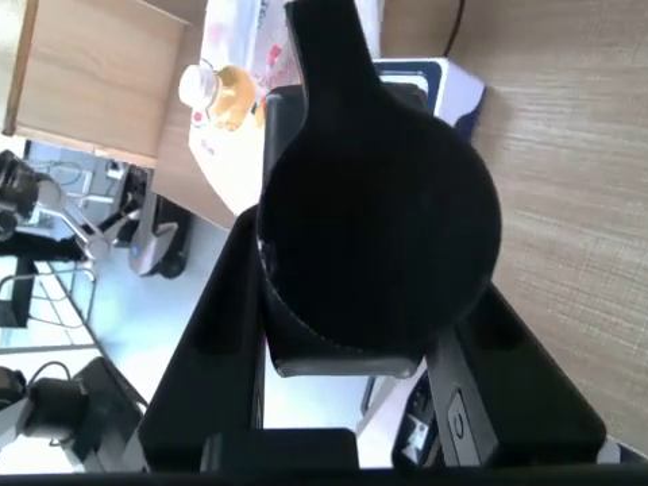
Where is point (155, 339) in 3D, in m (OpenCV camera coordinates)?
(-0.899, 0.517, 2.303)

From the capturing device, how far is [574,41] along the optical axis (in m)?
0.355

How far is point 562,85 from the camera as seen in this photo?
1.172ft

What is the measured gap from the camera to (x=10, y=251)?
2.769 meters

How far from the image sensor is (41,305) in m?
3.130

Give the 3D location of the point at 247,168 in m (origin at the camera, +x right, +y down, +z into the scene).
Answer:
(-0.095, -0.094, 0.546)

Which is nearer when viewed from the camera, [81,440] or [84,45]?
[81,440]

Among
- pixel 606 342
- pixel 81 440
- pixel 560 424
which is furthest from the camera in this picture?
pixel 81 440

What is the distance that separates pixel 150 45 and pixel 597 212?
0.792 meters

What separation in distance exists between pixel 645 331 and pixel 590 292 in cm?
4.0

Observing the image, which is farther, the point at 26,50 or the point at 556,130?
the point at 26,50

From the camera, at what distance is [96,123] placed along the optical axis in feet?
2.625

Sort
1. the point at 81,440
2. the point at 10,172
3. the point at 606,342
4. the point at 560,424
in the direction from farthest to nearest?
1. the point at 10,172
2. the point at 81,440
3. the point at 606,342
4. the point at 560,424

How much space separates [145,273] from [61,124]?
1337 millimetres

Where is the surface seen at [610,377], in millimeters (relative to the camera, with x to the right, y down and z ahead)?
(198, 93, 315)

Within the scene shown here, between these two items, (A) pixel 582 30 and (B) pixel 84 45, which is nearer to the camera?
(A) pixel 582 30

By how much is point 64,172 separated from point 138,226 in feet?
4.156

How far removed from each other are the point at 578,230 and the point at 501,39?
18.3cm

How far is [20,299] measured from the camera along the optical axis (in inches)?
110.95

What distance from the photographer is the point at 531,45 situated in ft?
1.238

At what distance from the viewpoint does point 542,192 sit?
359mm

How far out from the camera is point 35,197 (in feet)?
5.051

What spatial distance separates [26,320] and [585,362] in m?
3.366
